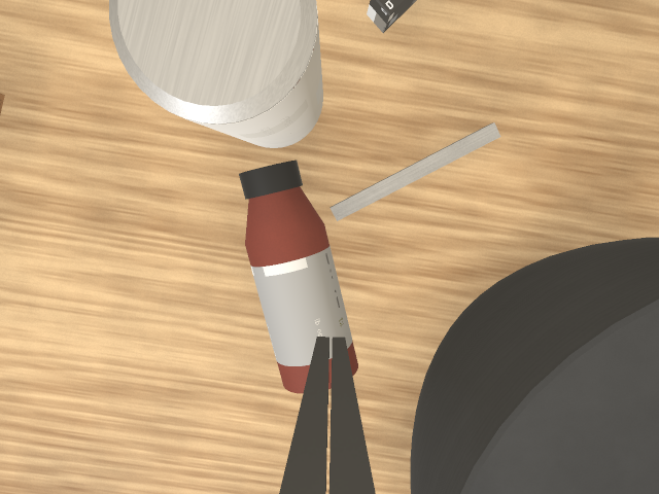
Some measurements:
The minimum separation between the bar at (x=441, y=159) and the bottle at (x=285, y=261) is 1.0 centimetres.
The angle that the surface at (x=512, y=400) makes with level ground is 90 degrees.
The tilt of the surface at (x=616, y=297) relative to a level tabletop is 90 degrees.
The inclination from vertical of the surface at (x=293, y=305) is 85 degrees.
